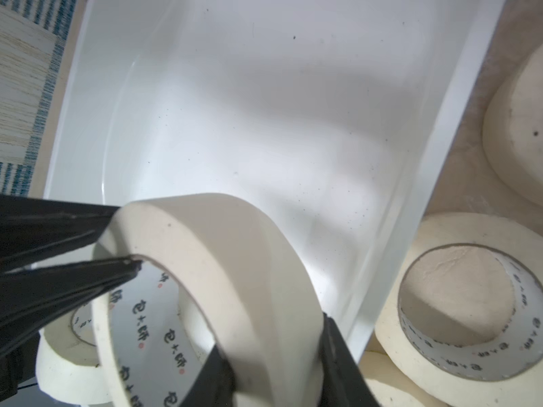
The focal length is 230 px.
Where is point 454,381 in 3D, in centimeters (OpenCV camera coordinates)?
(11.9, 10.8, 14.6)

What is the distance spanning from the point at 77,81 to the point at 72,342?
0.776ft

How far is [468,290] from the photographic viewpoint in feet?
0.56

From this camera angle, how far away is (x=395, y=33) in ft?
0.63

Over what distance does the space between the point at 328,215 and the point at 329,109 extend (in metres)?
0.09

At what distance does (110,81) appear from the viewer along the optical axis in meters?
0.26

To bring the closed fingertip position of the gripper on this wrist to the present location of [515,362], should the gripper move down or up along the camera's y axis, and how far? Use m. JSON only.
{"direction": "down", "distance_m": 0.043}

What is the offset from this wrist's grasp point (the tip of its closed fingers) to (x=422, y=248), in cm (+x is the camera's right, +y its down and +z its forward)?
(10.1, -2.1, 5.9)

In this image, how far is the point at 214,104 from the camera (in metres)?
0.28

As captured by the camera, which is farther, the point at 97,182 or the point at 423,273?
the point at 97,182

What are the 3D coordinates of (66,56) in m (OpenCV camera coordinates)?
(-0.367, -0.246, 0.418)

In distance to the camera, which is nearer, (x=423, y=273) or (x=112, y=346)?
(x=112, y=346)

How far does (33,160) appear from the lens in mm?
503

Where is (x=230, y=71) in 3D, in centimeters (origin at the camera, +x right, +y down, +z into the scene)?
(-4.7, -14.3, 26.6)

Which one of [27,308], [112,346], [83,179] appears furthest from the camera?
[83,179]

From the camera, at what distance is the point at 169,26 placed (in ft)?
0.96

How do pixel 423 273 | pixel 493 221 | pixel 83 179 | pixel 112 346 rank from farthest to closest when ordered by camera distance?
1. pixel 83 179
2. pixel 423 273
3. pixel 493 221
4. pixel 112 346

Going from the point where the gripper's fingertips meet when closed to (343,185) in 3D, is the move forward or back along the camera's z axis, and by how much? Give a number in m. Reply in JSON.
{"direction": "forward", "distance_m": 0.115}

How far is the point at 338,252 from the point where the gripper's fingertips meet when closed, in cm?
13.0

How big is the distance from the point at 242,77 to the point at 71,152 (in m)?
0.20

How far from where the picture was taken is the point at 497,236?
0.14 meters

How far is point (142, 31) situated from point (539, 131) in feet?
1.22

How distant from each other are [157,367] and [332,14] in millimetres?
290

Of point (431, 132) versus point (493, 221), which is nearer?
point (431, 132)

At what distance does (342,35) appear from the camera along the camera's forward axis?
0.696 ft

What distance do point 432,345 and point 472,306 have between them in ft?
0.14

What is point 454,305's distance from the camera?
0.17 m
